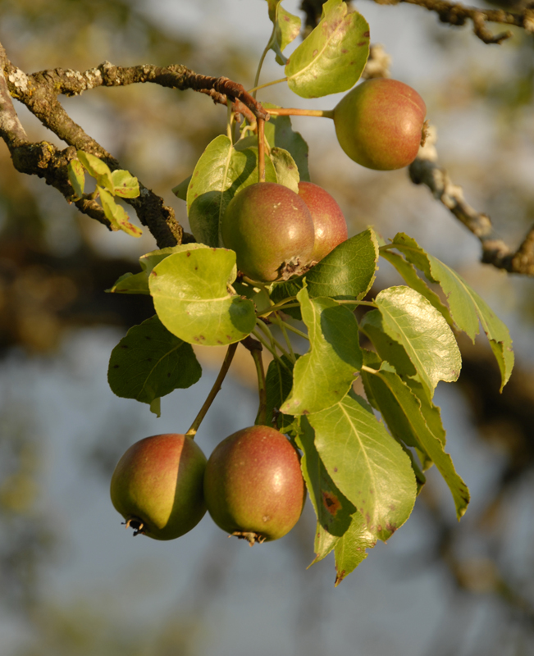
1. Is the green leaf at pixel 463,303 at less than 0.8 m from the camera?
yes
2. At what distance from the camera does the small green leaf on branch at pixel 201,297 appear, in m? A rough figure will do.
0.37
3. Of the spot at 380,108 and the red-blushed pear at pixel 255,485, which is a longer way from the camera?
spot at 380,108
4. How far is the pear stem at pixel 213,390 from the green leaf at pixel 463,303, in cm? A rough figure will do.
12
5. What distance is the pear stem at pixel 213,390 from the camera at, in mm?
425
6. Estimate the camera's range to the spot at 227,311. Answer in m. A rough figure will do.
0.38
